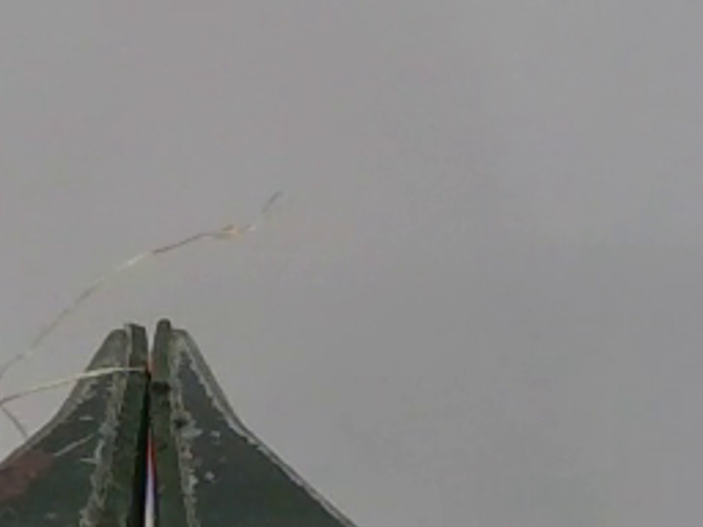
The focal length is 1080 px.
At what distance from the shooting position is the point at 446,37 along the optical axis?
1.518ft

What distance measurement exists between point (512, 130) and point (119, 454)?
0.388 m

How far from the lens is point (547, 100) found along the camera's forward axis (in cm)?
46.3

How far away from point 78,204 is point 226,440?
1.514ft

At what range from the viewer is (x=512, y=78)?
0.463 m

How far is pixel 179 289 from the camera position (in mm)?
548

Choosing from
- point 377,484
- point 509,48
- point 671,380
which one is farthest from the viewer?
point 377,484

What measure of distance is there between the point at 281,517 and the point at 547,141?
40.0 cm

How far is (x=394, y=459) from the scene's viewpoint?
1.809 feet

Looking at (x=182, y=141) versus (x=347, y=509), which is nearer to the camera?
(x=182, y=141)

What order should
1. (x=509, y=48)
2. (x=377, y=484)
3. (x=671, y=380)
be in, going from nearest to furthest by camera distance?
(x=509, y=48), (x=671, y=380), (x=377, y=484)

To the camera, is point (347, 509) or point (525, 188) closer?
point (525, 188)

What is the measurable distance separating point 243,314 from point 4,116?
16.0cm

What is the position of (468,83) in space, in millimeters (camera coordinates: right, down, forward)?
(48, -77, 468)

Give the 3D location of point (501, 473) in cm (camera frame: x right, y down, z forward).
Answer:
(6.9, 10.0, 53.8)

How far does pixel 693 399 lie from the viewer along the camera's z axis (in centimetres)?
49.8

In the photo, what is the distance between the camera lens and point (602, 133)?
0.462m

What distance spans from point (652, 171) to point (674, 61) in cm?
4.6

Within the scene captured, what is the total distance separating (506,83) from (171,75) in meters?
0.154

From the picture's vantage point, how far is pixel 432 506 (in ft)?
1.825

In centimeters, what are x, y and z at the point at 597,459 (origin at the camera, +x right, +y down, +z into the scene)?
(11.0, 9.0, 52.2)

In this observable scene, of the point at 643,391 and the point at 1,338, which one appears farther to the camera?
the point at 1,338

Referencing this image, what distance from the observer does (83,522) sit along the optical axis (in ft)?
0.272
